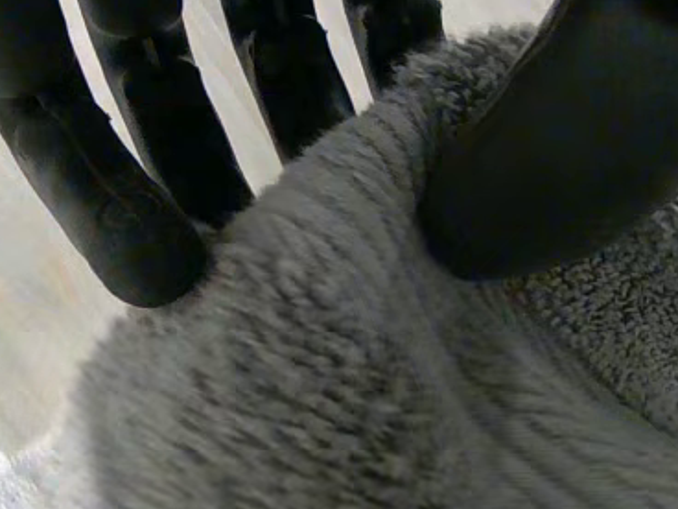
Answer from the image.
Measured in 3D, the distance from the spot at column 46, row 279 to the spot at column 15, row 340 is 6.1 cm.
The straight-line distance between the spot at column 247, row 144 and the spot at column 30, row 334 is 26.8 cm.
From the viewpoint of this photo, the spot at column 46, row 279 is 65.9 cm away.
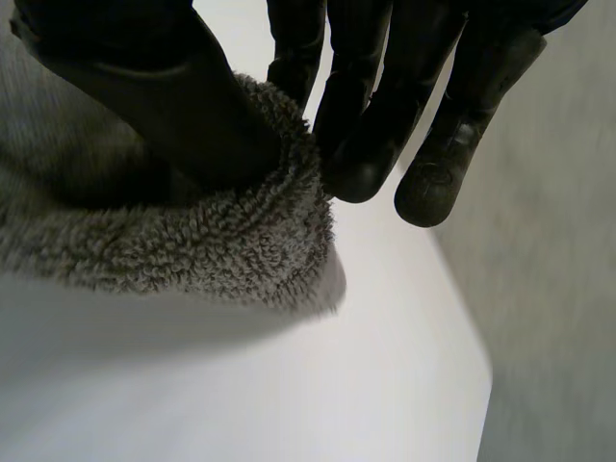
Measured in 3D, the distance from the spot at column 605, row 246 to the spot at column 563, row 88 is 24.0 cm.
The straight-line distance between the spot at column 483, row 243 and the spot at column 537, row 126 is 20.3 cm.
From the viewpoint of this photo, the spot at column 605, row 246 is 55.3 cm away.
